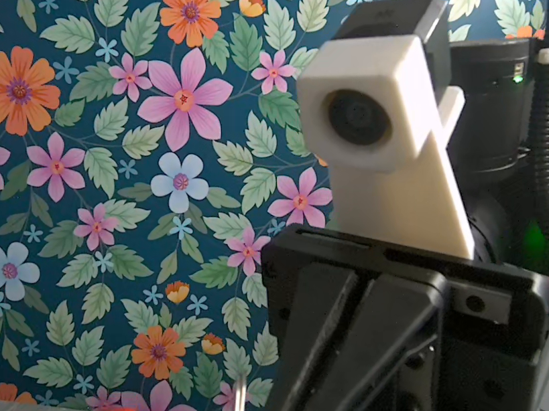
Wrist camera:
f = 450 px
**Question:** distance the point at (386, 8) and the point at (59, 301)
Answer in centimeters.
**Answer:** 70.2 centimeters

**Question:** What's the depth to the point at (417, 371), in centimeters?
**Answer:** 15.4 centimeters

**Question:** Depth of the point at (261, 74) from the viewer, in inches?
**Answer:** 26.4 inches

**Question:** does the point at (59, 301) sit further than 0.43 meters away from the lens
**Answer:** yes

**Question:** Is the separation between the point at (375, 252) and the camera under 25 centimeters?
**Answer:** yes

